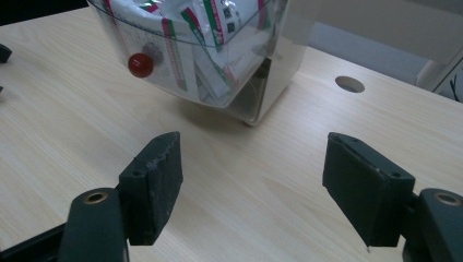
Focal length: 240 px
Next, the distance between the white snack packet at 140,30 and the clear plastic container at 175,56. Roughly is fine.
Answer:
26 mm.
